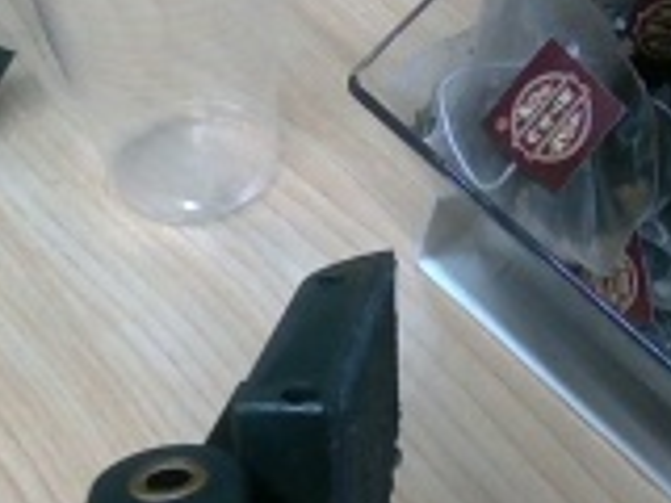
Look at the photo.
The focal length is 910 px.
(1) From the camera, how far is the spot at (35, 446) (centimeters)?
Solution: around 22.2 centimeters
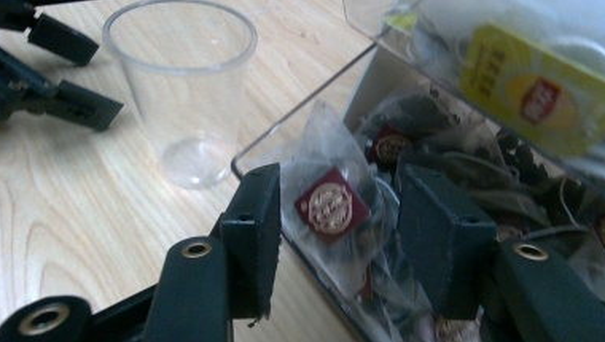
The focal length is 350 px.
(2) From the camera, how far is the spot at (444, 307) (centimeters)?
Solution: around 7.7 centimeters
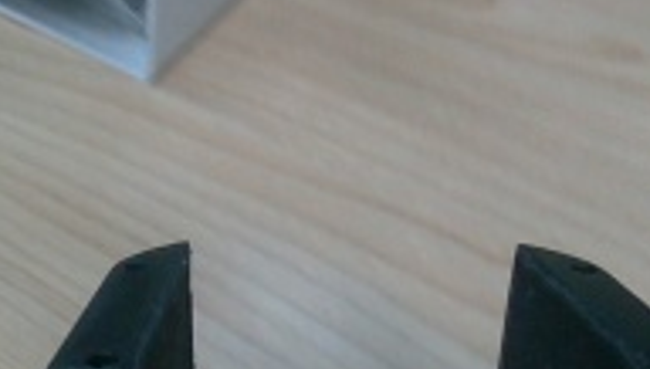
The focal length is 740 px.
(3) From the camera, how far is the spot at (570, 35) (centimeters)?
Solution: around 24.4 centimeters
